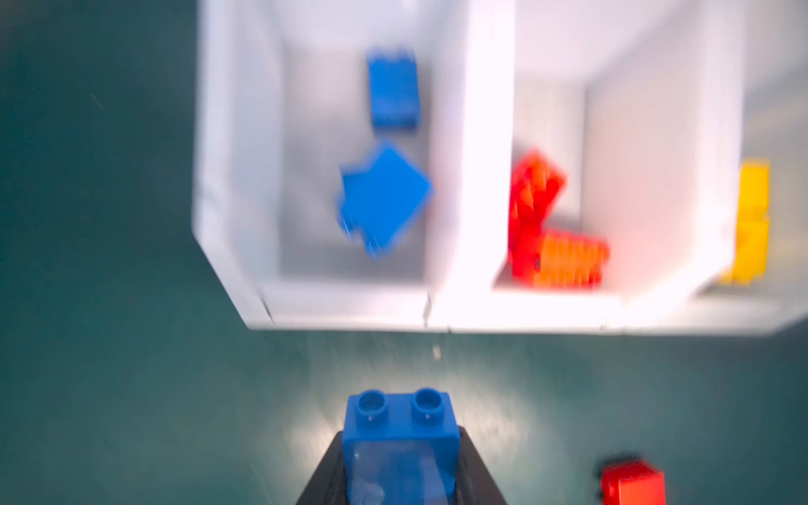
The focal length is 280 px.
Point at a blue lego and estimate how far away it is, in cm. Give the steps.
Position in the image: (402, 432)
Opposite edges: (342, 446), (459, 446)
Span in the image = 459 - 342 = 117 px
Physical span: about 3.0 cm
Depth = focal length * physical span / span in the image = 280 * 3.0 / 117 = 7.2 cm
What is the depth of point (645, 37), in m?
0.167
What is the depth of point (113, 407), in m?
0.185
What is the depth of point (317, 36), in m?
0.180
